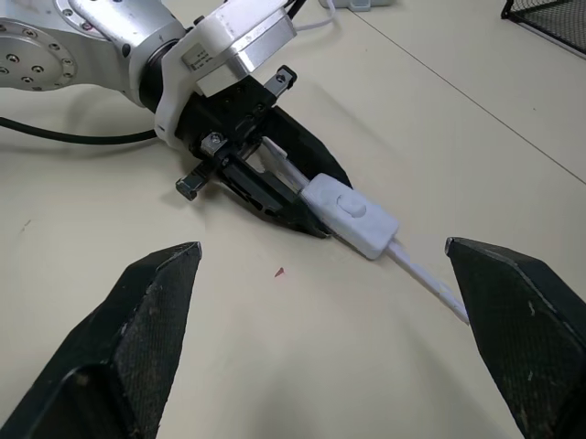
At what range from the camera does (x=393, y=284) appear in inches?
8.09

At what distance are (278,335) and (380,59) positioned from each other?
0.954 feet

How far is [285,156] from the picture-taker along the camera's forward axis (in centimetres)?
24.3

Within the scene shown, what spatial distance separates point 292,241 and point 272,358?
69mm

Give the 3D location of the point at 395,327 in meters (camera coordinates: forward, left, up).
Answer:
(0.190, -0.056, -0.057)

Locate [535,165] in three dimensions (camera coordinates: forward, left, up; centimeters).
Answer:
(27.6, -19.1, 4.1)

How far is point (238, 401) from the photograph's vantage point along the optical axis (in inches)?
6.38

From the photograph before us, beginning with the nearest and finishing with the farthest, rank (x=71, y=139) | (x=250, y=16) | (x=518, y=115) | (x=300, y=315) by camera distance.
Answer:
(x=250, y=16)
(x=300, y=315)
(x=71, y=139)
(x=518, y=115)

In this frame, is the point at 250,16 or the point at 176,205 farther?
the point at 176,205

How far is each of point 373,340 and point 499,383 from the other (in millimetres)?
111

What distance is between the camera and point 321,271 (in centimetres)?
20.7

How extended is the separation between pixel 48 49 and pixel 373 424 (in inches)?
10.11

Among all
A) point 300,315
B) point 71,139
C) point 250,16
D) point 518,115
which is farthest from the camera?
point 518,115

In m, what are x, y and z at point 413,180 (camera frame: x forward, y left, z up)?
(0.255, -0.089, 0.027)

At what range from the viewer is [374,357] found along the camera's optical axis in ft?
0.587

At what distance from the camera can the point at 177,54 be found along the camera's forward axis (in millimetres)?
168

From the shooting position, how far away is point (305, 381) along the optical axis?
6.69 inches

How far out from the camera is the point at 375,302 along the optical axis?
0.198m

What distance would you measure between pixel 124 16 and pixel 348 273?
0.192m

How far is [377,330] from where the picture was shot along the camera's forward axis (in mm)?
188

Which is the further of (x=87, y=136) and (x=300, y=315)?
(x=87, y=136)

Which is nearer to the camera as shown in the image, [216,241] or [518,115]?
[216,241]

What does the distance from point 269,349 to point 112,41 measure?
189mm
